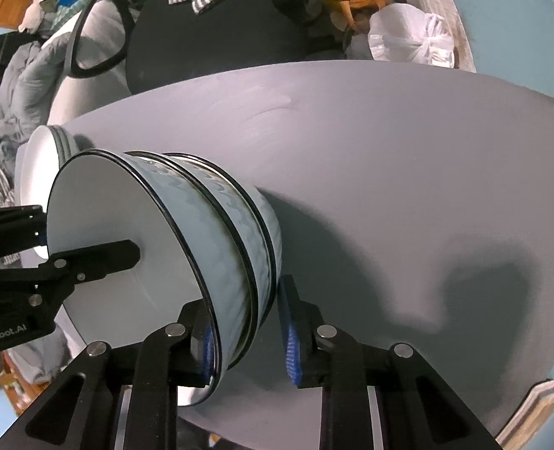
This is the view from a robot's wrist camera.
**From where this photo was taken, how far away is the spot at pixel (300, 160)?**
15.9 cm.

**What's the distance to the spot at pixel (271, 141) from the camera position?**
16.3 cm.

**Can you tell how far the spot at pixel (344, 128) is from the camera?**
14.6 cm.

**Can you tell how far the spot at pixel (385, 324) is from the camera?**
15.5 cm.

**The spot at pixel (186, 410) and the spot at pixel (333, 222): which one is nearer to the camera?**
The spot at pixel (333, 222).

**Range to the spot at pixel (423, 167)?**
13.3 cm.

